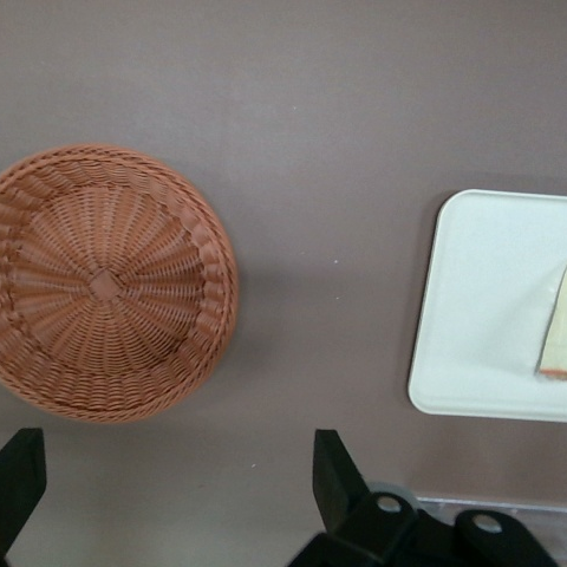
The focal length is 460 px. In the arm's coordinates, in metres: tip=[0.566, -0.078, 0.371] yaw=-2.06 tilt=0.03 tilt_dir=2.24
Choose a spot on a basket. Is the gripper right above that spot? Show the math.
Basket: pixel (102, 285)
Where the gripper would land: (207, 277)
Offset right in the picture ≈ -0.117 m
Offset up in the picture ≈ -0.009 m
Picture right, in the arm's axes = (cos(yaw), sin(yaw)) = (cos(-2.06), sin(-2.06)) = (-0.470, -0.883)
Picture up, in the arm's axes = (-sin(yaw), cos(yaw)) = (0.883, -0.470)
Move = offset right × picture right + offset up × picture up = -0.117 × (-0.470, -0.883) + (-0.009) × (0.883, -0.470) = (0.047, 0.108) m
Goal = tip + move = (0.566, -0.078) + (0.047, 0.108) = (0.613, 0.030) m
Distance to move = √(0.047² + 0.108²) = 0.118 m
Lined up (within 0.02 m)? 0.118 ≥ 0.02, so no
